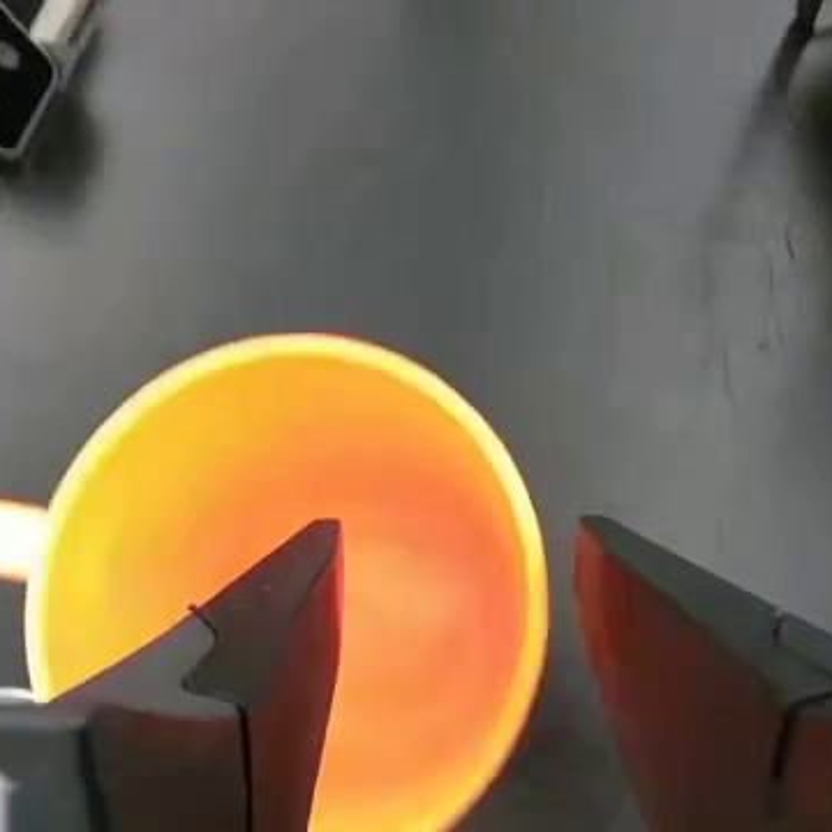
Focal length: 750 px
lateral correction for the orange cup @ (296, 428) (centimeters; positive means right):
-3
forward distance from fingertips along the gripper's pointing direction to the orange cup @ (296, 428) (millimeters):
39
